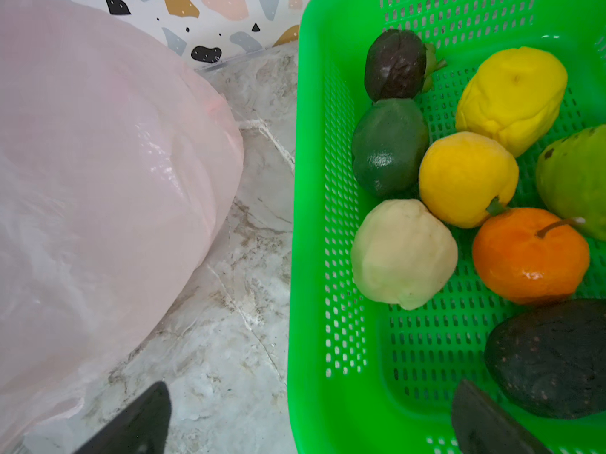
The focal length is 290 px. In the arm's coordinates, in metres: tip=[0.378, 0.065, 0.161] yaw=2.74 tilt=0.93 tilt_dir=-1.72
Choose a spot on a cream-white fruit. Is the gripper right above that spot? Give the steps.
Cream-white fruit: pixel (405, 246)
Spot straight below the gripper: (356, 384)
Offset right in the picture ≈ 0.038 m
Offset up in the picture ≈ 0.072 m
Picture right, in the arm's axes = (cos(yaw), sin(yaw)) = (cos(2.74), sin(2.74)) = (-0.920, 0.391)
Picture up, in the arm's axes = (-sin(yaw), cos(yaw)) = (-0.391, -0.920)
Move = offset right × picture right + offset up × picture up = 0.038 × (-0.920, 0.391) + 0.072 × (-0.391, -0.920) = (-0.063, -0.051) m
Goal = tip + move = (0.378, 0.065) + (-0.063, -0.051) = (0.315, 0.014) m
Distance to move = √((-0.063)² + (-0.051)²) = 0.081 m
Lined up (within 0.02 m)? 0.081 ≥ 0.02, so no
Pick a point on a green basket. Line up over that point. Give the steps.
Green basket: pixel (379, 361)
Spot straight below the gripper: (356, 384)
Offset right in the picture ≈ 0.010 m
Offset up in the picture ≈ 0.013 m
Picture right, in the arm's axes = (cos(yaw), sin(yaw)) = (cos(2.74), sin(2.74)) = (-0.920, 0.391)
Picture up, in the arm's axes = (-sin(yaw), cos(yaw)) = (-0.391, -0.920)
Move = offset right × picture right + offset up × picture up = 0.010 × (-0.920, 0.391) + 0.013 × (-0.391, -0.920) = (-0.014, -0.008) m
Goal = tip + move = (0.378, 0.065) + (-0.014, -0.008) = (0.364, 0.057) m
Distance to move = √((-0.014)² + (-0.008)²) = 0.016 m
Lined up to begin with (within 0.02 m)? 0.016 < 0.02, so yes
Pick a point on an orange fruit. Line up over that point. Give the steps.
Orange fruit: pixel (529, 251)
Spot straight below the gripper: (356, 384)
Offset right in the picture ≈ 0.109 m
Offset up in the picture ≈ 0.068 m
Picture right, in the arm's axes = (cos(yaw), sin(yaw)) = (cos(2.74), sin(2.74)) = (-0.920, 0.391)
Picture up, in the arm's axes = (-sin(yaw), cos(yaw)) = (-0.391, -0.920)
Move = offset right × picture right + offset up × picture up = 0.109 × (-0.920, 0.391) + 0.068 × (-0.391, -0.920) = (-0.127, -0.020) m
Goal = tip + move = (0.378, 0.065) + (-0.127, -0.020) = (0.251, 0.045) m
Distance to move = √((-0.127)² + (-0.020)²) = 0.129 m
Lined up to begin with (within 0.02 m)? 0.129 ≥ 0.02, so no
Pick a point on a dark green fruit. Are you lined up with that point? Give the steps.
Dark green fruit: pixel (578, 354)
Spot straight below the gripper: (356, 384)
Offset right in the picture ≈ 0.114 m
Offset up in the picture ≈ 0.013 m
Picture right, in the arm's axes = (cos(yaw), sin(yaw)) = (cos(2.74), sin(2.74)) = (-0.920, 0.391)
Picture up, in the arm's axes = (-sin(yaw), cos(yaw)) = (-0.391, -0.920)
Move = offset right × picture right + offset up × picture up = 0.114 × (-0.920, 0.391) + 0.013 × (-0.391, -0.920) = (-0.110, 0.033) m
Goal = tip + move = (0.378, 0.065) + (-0.110, 0.033) = (0.268, 0.098) m
Distance to move = √((-0.110)² + 0.033²) = 0.115 m
Lined up (within 0.02 m)? 0.115 ≥ 0.02, so no
